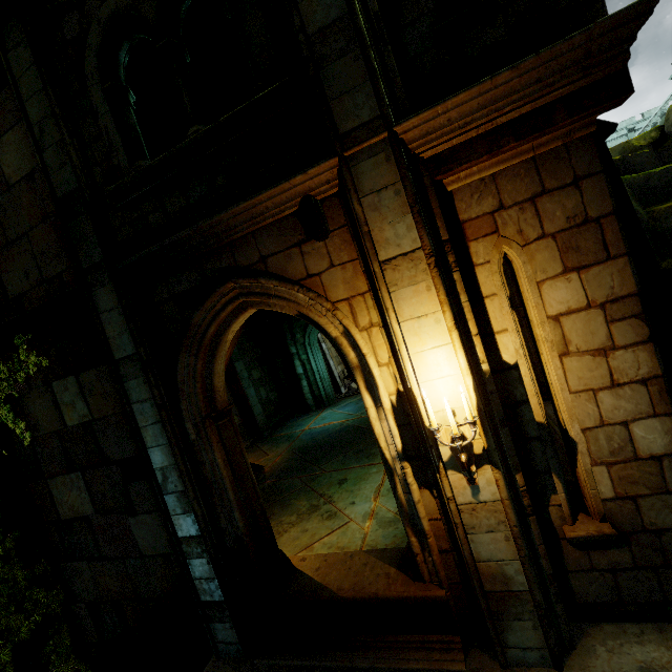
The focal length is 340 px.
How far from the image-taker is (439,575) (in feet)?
12.2

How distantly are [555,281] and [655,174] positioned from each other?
373 inches

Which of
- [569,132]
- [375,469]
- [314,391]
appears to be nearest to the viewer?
[569,132]

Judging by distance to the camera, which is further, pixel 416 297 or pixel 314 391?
pixel 314 391

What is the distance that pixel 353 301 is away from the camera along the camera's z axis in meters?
3.66

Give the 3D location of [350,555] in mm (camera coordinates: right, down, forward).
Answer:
(198, 3079, 4703)

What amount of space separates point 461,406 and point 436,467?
0.71 metres

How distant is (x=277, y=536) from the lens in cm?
690

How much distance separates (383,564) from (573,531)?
2242 mm

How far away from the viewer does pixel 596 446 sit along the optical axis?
3371mm

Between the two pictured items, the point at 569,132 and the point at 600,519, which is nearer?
the point at 569,132

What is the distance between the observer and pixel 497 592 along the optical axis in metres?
3.45

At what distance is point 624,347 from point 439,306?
1784 millimetres

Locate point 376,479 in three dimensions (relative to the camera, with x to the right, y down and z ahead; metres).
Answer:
(0.95, 3.37, 7.90)

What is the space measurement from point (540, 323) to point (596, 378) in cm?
74

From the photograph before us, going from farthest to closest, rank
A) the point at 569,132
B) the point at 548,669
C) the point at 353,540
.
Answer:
1. the point at 353,540
2. the point at 548,669
3. the point at 569,132

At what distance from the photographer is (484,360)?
335cm

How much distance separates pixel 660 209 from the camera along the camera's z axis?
8.41m

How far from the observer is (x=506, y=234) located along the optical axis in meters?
3.35

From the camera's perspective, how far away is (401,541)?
5590 millimetres

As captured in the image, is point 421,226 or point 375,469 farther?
point 375,469

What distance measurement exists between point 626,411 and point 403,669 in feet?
12.1

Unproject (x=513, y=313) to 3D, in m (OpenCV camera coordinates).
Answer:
(1.84, -0.23, 3.47)
